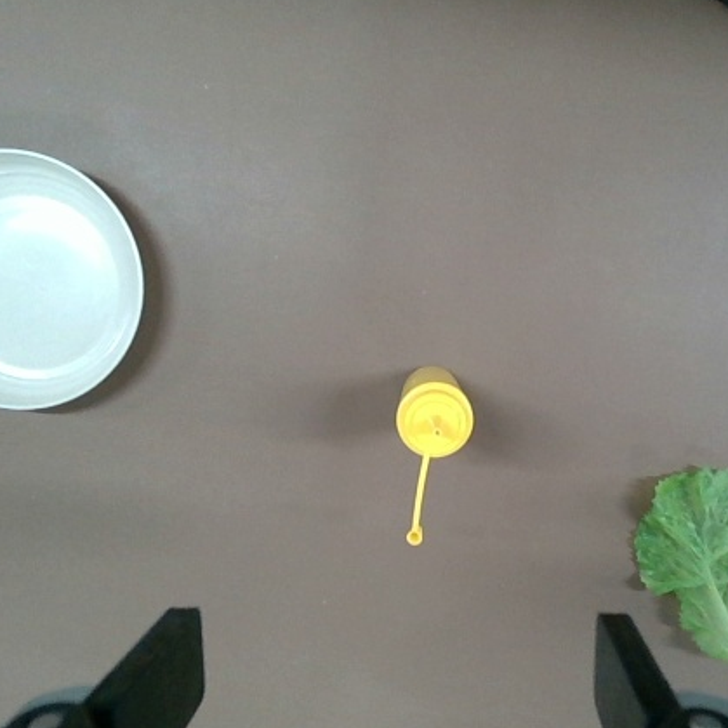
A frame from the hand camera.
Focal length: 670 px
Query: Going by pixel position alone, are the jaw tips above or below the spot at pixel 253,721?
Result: above
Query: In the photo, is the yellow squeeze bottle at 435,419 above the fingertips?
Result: yes
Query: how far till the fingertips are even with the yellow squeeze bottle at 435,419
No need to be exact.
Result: about 25 centimetres
